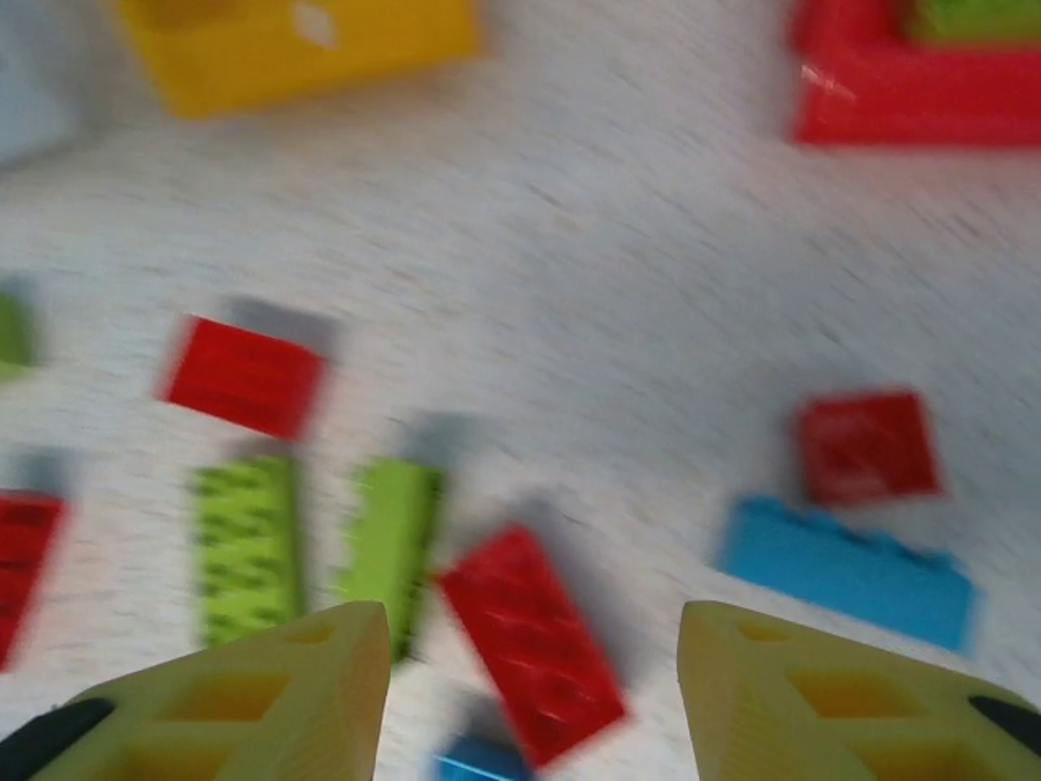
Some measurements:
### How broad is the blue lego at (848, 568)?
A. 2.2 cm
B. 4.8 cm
A

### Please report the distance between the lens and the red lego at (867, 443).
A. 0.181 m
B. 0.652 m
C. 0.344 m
A

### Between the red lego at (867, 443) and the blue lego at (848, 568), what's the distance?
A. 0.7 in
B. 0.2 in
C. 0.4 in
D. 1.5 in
D

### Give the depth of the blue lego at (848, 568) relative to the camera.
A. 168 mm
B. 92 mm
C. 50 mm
A

